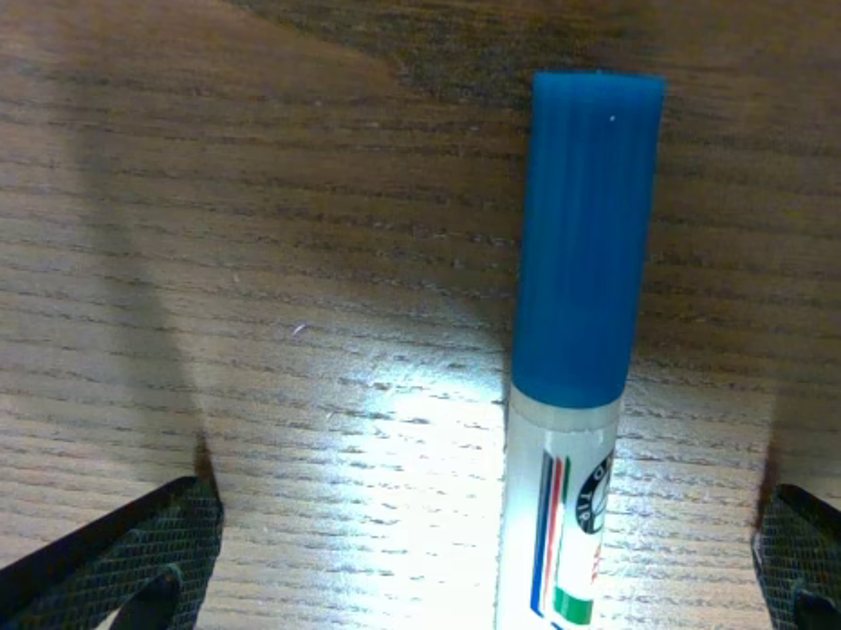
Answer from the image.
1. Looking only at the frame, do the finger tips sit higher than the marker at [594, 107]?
No.
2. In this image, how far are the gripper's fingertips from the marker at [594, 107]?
Distance is 6.6 centimeters.
